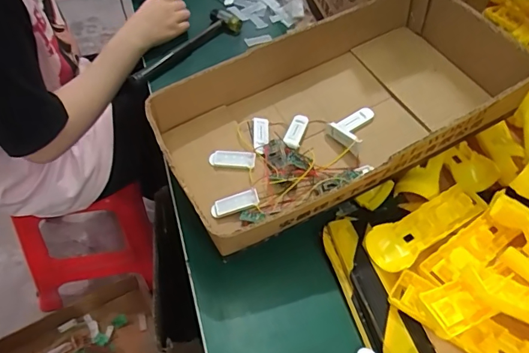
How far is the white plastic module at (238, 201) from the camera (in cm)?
51.2
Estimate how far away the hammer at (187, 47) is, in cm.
74.3
